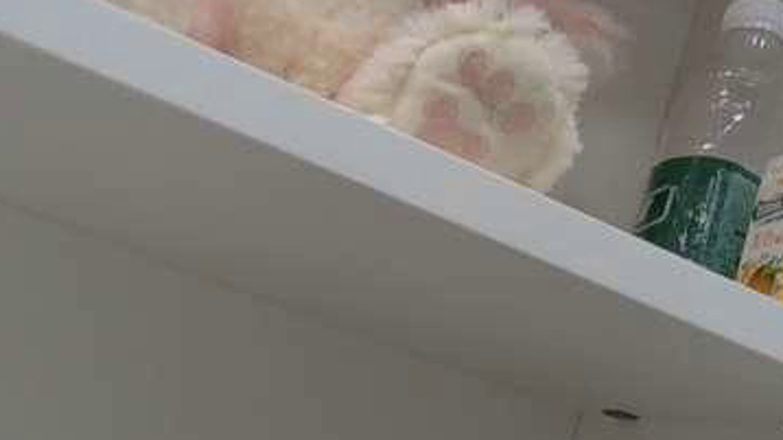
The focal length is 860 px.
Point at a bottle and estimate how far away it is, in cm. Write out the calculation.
Pixel: (698, 206)
Edges: (669, 113), (765, 142)
Apparent size = sqrt((765 - 669)^2 + (142 - 113)^2) = 100 px
Actual size: about 4.7 cm
Depth = focal length * actual size / apparent size = 860 * 4.7 / 100 = 40.4 cm
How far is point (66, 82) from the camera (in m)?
0.218
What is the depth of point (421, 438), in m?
0.475
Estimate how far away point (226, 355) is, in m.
0.444
